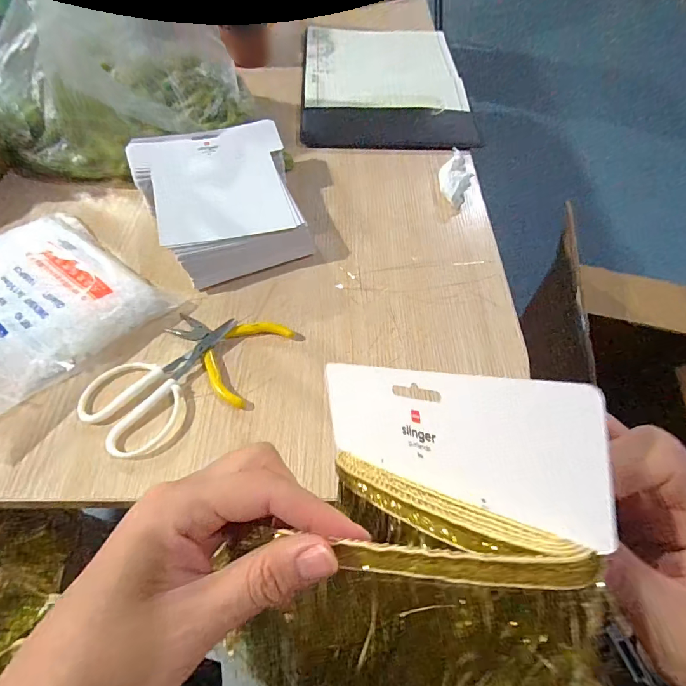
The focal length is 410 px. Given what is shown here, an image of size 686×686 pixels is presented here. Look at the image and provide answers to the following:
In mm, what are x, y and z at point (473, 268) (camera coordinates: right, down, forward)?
(144, -83, 456)

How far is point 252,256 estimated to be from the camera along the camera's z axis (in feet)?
1.400

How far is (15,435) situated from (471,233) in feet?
1.601

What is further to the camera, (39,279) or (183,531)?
(39,279)

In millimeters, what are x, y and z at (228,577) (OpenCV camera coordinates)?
(-44, 90, 161)

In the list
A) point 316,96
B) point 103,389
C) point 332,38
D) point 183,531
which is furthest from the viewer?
point 332,38

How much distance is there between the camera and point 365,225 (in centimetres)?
48.9

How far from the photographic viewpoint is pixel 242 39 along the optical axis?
26.82 inches

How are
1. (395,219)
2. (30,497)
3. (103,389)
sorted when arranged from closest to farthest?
(30,497), (103,389), (395,219)

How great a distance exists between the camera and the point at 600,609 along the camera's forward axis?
132 millimetres

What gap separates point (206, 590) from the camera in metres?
0.158

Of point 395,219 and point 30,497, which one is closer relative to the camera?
point 30,497

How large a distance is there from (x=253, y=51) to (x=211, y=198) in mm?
431

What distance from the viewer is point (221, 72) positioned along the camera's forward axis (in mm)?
522

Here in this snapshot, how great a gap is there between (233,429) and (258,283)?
0.534 feet

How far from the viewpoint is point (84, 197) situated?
0.524m

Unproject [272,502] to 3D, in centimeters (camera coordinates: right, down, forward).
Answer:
(-2.9, 6.7, 17.4)

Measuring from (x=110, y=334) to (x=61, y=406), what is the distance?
0.072 metres

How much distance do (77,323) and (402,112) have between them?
52.0 cm

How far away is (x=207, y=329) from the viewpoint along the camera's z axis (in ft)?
1.318

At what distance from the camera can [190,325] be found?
1.325ft

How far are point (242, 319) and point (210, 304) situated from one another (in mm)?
38

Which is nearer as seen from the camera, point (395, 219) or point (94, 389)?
point (94, 389)
